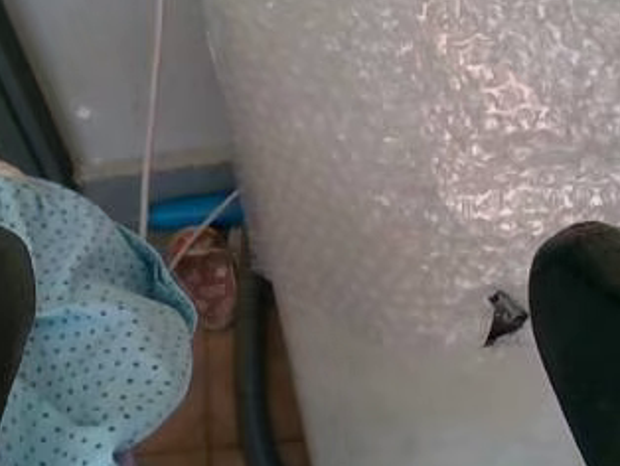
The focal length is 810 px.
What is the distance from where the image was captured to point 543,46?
30.9 cm

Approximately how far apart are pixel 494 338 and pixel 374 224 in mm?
84

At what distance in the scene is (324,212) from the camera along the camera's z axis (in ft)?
1.297

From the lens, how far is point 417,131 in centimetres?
34.3

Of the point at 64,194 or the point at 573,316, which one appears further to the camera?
the point at 64,194

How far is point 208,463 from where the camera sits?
3.043 ft

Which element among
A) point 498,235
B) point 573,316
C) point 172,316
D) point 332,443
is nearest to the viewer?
point 573,316

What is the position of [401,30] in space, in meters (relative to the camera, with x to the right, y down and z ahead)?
(0.035, -0.079, 0.314)

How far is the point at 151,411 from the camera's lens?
27.0 cm

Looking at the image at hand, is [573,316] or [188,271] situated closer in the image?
[573,316]

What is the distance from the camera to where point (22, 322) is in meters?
0.101

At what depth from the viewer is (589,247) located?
97 millimetres

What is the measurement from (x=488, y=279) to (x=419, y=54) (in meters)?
0.118

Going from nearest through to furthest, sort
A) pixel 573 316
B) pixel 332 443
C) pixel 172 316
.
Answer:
pixel 573 316, pixel 172 316, pixel 332 443

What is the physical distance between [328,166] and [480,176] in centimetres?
6.8

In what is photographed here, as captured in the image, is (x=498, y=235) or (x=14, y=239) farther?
(x=498, y=235)

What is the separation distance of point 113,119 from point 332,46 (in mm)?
779

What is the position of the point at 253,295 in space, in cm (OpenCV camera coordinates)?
(-7.0, 7.8, 100.1)

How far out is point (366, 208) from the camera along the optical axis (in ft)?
1.248

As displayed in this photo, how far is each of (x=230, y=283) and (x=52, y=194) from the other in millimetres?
681

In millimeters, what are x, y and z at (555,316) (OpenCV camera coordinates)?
(29, 10, 99)

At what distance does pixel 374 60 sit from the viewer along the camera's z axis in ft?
1.066

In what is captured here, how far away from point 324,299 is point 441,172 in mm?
121
